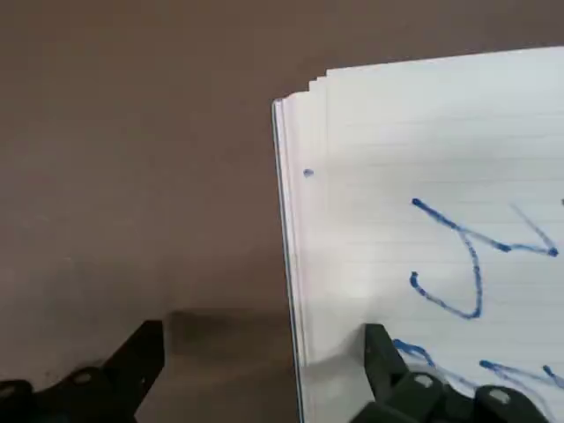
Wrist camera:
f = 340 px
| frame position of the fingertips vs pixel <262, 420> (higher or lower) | higher |
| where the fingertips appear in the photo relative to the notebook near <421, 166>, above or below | below |
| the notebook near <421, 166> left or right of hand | right |
